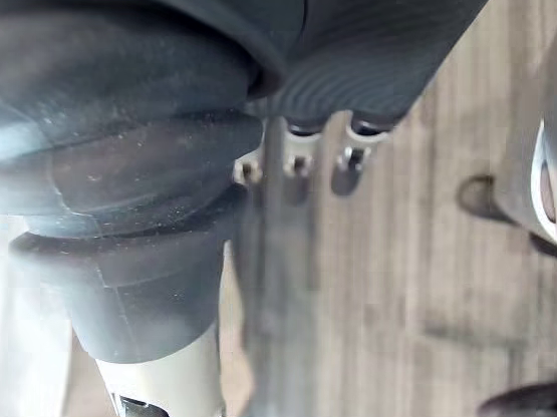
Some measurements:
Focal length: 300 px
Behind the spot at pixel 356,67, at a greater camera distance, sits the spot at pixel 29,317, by 152 millimeters.
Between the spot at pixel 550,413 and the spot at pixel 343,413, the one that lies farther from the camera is the spot at pixel 343,413.
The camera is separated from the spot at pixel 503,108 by 518 millimeters.
